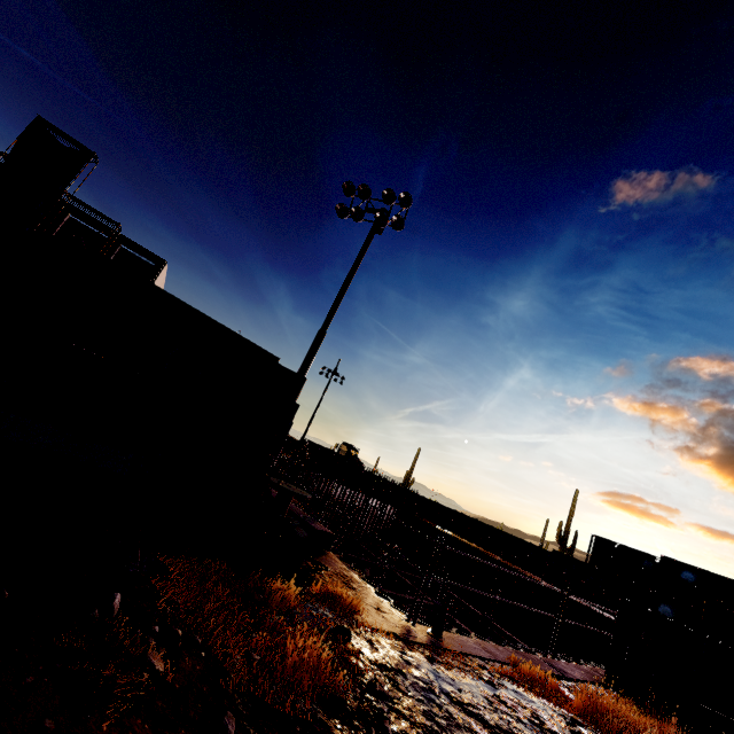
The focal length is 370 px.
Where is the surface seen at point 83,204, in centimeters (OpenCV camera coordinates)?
(-2299, -1314, 2972)

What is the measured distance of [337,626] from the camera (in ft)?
13.5

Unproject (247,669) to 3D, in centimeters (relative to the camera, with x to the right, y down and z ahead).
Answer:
(-95, 239, 290)

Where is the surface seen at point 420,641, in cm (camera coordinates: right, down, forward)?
(77, 396, 529)

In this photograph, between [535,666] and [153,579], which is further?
[535,666]

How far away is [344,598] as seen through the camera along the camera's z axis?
5266mm

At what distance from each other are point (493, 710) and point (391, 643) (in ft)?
4.31

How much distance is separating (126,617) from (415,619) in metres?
4.48

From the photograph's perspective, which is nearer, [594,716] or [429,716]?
[429,716]

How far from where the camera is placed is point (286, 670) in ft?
10.3

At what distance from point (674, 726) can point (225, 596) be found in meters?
7.22

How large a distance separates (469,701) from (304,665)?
7.51ft

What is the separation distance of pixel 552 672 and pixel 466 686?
333 cm

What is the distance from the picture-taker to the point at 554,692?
5.45m

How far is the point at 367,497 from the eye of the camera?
37750 mm

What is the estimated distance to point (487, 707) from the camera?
4266 millimetres

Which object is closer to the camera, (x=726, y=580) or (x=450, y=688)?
(x=450, y=688)

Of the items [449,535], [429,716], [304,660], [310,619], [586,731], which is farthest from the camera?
[449,535]

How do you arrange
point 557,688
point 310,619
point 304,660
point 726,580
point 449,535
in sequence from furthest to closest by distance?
point 449,535
point 726,580
point 557,688
point 310,619
point 304,660

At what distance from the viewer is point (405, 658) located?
4.45m

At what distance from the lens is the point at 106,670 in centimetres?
236

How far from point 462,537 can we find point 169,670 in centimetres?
3889

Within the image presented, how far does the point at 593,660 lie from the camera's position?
22578 millimetres
